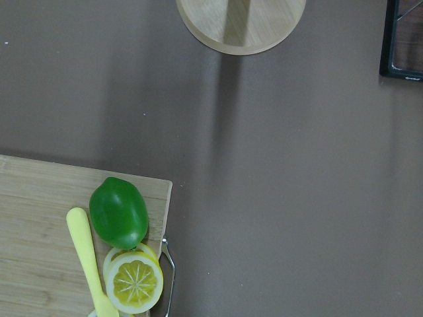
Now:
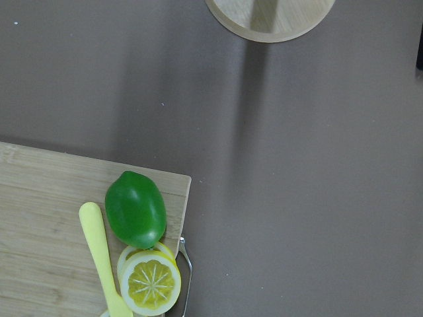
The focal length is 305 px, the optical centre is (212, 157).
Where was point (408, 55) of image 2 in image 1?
[371, 63]
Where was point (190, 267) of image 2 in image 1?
[173, 266]
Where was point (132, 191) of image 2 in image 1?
[114, 195]
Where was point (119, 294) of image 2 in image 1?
[105, 294]
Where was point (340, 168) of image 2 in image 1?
[312, 170]
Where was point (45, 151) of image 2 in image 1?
[34, 161]
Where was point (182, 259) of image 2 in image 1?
[165, 260]
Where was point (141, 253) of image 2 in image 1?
[125, 254]
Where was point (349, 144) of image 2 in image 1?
[319, 147]
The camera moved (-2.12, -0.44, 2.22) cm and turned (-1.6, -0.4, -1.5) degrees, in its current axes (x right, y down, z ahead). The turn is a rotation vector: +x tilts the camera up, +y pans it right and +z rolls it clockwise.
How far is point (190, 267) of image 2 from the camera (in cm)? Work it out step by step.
Match in image 1: (173, 266)
Lens distortion: small
Corrected for the turn = (173, 266) rotated by (1.6, 0.4, 1.5) degrees = (173, 255)
Parallax in x = 173 − 190 = -17 px
Pixels from centre = 173 − 212 = -39 px
Depth = (focal length × move right − pixels from centre × move ahead) / parallax = (305 × (-2.12) − (-39) × 2.22) / (-17) = (-646.6 − (-86.58)) / (-17) = -560.02 / (-17) = 32.9 cm
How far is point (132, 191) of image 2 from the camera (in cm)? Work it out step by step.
Match in image 1: (114, 195)
Lens distortion: small
Corrected for the turn = (114, 195) rotated by (1.6, 0.4, 1.5) degrees = (116, 184)
Parallax in x = 116 − 132 = -16 px
Pixels from centre = 116 − 212 = -96 px
Depth = (focal length × move right − pixels from centre × move ahead) / parallax = (305 × (-2.12) − (-96) × 2.22) / (-16) = (-646.6 − (-213.12)) / (-16) = -433.48 / (-16) = 27.1 cm
